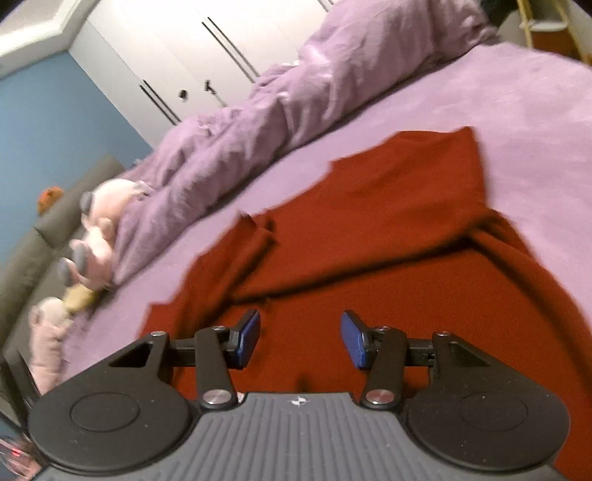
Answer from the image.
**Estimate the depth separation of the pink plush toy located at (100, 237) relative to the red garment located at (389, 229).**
554 millimetres.

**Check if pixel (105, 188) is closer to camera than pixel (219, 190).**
No.

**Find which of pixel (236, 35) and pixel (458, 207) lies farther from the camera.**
Pixel (236, 35).

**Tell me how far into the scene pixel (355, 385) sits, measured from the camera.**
141 millimetres.

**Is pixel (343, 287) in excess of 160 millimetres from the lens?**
Yes.

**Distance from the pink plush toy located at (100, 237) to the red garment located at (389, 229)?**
948 millimetres.

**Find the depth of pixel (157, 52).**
1582 millimetres.

